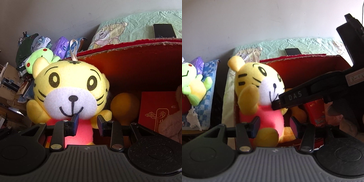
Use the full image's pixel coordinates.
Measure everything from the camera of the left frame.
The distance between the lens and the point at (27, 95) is 53.9 centimetres.
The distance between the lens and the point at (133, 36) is 30.3 centimetres.
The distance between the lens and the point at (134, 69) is 14.8 centimetres.
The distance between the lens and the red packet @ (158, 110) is 13.7 centimetres.
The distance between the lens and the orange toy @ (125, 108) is 16.0 centimetres.
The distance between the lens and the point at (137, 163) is 4.1 centimetres.
